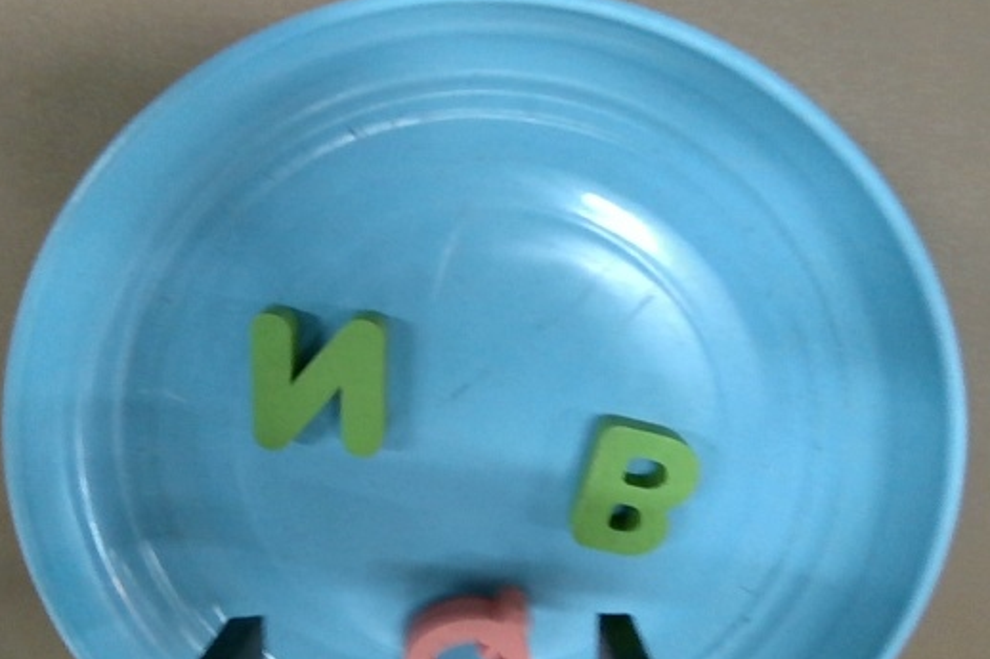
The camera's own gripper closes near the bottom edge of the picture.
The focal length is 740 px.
the blue plate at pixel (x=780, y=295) left-right offset from the jaws (inches; positive means left): -3
Vertical direction from the tool axis to the blue plate in wrist view: up
